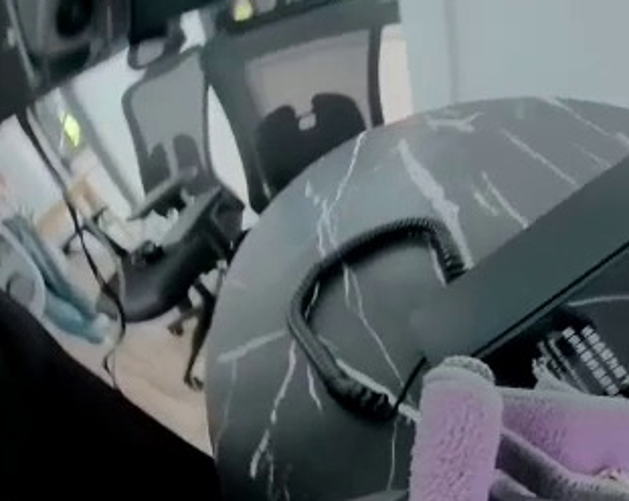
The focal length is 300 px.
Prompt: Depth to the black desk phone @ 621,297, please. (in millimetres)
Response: about 86 millimetres

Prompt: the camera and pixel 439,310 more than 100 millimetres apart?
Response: yep

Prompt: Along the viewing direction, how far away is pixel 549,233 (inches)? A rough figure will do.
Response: about 5 inches

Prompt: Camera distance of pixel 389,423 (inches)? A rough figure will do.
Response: about 6 inches

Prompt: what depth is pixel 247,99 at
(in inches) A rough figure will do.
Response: about 38 inches

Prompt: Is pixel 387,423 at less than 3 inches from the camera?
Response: nope

